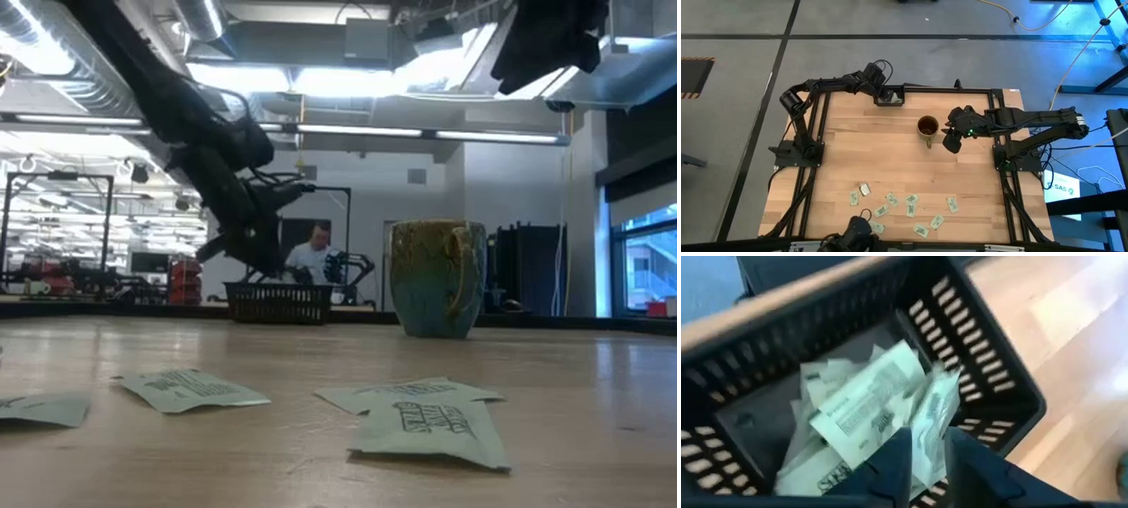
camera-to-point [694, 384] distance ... 10.5 centimetres.
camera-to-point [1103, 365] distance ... 27.6 centimetres.
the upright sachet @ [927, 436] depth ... 12.9 centimetres.
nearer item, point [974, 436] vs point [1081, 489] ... Point [974, 436].
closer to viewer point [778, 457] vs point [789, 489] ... Point [789, 489].
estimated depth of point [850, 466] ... 12.1 centimetres.
